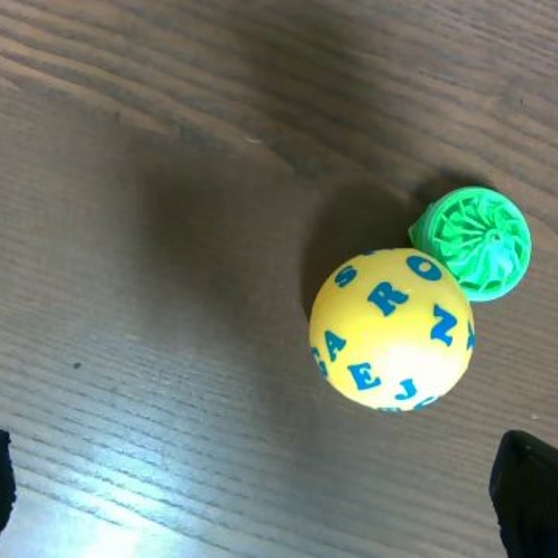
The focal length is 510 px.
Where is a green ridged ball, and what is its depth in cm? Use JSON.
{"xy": [475, 241], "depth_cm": 21.9}
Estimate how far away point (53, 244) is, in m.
0.233
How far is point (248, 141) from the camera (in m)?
0.244
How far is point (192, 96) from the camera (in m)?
0.243
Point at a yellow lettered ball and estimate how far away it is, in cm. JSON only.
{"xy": [392, 329], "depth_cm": 18.0}
